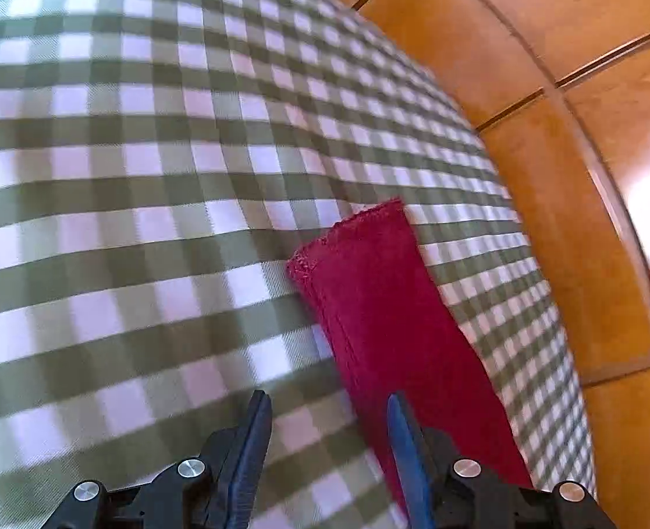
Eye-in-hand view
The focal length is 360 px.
Which one is deeper in the image, the spot at pixel (354, 307) or the spot at pixel (127, 325)? Answer in a sentence.
Answer:
Ranking the spot at pixel (127, 325) and the spot at pixel (354, 307) by depth, the farther comes out as the spot at pixel (354, 307).
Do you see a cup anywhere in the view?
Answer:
No, there's no cup in view.
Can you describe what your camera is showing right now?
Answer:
A dark red piece of fabric lies on a green and white checked cloth, with your two black gripper fingers at the bottom and an orange-brown tiled surface at the right.
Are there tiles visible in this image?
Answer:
Yes, along the right side.
Range to the checked bedspread at (69, 186), in m? Answer in a sentence.
Answer:
Along the camera's viewing axis, the checked bedspread at (69, 186) is 0.095 m out.
